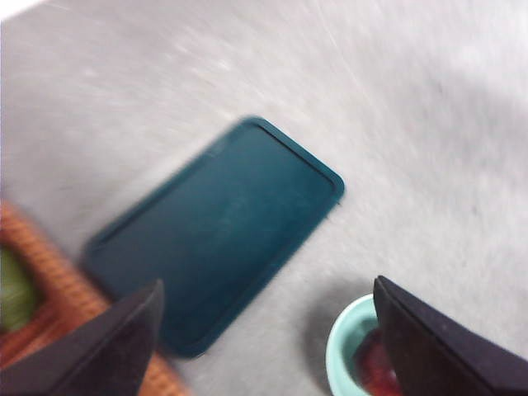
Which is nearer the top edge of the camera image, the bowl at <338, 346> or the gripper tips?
the gripper tips

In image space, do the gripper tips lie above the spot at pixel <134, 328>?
yes

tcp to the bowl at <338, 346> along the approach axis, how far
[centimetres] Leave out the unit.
18.4

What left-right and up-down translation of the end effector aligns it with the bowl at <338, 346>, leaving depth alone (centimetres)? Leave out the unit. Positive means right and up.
(+6.5, -19.0)

